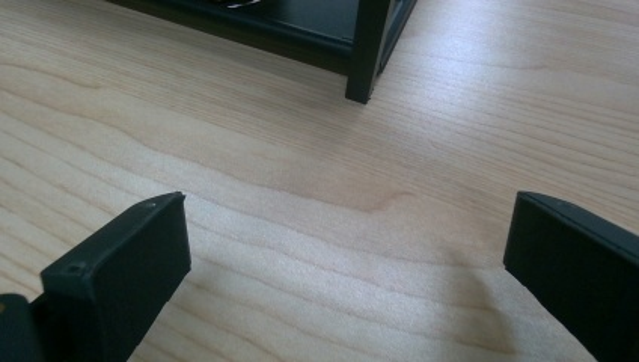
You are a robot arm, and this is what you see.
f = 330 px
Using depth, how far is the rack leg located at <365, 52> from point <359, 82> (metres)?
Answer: 0.014 m
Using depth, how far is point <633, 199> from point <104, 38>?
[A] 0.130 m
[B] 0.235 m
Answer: [B] 0.235 m
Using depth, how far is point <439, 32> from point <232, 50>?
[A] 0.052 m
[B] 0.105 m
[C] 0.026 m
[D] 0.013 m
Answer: [B] 0.105 m
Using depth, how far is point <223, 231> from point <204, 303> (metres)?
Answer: 0.023 m
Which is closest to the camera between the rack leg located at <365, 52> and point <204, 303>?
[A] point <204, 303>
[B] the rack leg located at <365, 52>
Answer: [A] point <204, 303>
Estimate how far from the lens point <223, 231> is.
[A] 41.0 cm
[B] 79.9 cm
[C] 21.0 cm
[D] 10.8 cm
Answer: [D] 10.8 cm
